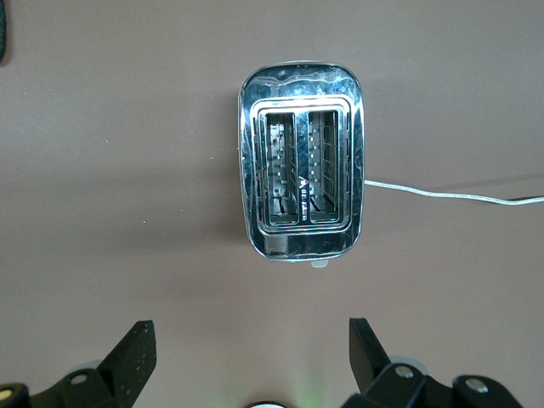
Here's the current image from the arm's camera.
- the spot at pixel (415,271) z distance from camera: 644 millimetres.
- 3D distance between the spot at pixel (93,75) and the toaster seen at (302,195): 412 millimetres.
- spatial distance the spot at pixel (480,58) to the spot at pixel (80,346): 923 millimetres.
